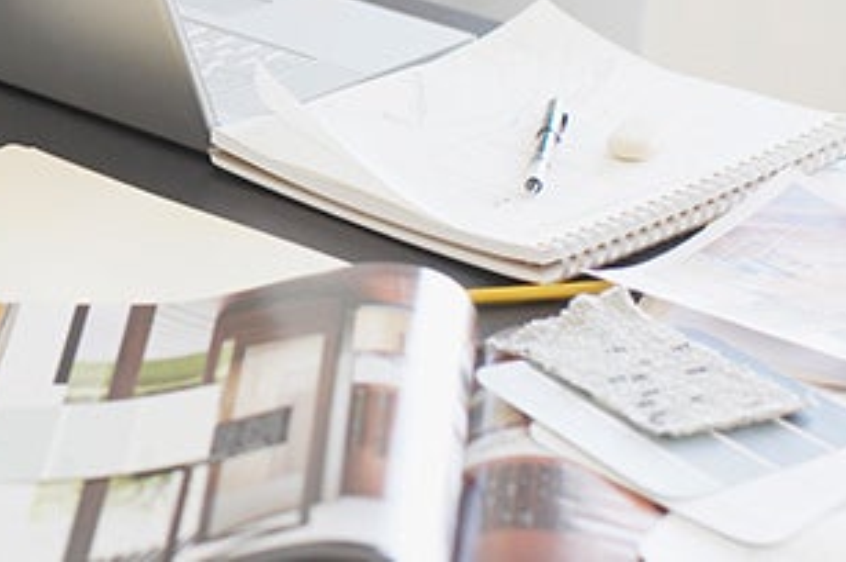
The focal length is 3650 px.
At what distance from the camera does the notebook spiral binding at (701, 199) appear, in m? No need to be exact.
2.00 m or so.
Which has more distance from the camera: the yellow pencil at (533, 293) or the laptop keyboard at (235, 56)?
The laptop keyboard is the farther one.
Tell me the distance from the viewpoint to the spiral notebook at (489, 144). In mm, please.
Approximately 2069 mm.
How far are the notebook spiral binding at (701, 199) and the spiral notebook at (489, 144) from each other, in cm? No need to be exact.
Just about 13 cm.
